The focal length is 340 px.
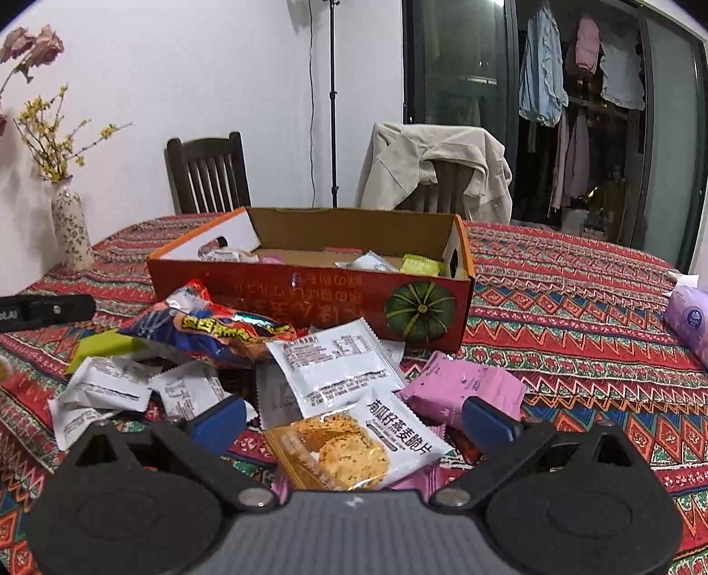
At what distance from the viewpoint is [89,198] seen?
23.98 inches

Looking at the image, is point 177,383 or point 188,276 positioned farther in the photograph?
point 188,276

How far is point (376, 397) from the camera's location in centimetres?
19.2

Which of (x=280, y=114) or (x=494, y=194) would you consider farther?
(x=280, y=114)

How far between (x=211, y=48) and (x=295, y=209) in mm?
981

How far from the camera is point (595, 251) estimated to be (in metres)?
0.56

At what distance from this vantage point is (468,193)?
3.662 feet

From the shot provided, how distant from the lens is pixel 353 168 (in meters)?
1.84

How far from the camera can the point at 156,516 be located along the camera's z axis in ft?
0.13

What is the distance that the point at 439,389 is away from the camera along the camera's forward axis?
0.663 feet

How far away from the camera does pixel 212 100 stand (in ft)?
3.29

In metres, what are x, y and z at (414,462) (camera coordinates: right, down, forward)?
(0.030, 0.086, 0.148)

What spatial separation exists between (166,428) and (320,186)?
190.3 centimetres

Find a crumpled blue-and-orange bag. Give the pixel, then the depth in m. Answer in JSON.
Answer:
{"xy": [211, 332], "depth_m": 0.218}

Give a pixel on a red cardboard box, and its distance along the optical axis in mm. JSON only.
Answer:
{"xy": [310, 301], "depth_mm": 283}

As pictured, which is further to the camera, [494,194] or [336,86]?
[336,86]

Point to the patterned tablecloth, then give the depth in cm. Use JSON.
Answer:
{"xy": [558, 319], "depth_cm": 32.3}

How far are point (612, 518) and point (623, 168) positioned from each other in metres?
4.22

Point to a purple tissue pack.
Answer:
(694, 323)

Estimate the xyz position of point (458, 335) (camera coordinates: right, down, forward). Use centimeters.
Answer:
(8.6, 3.8, 26.7)

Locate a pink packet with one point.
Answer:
(468, 391)

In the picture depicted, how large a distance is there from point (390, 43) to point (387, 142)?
979 millimetres
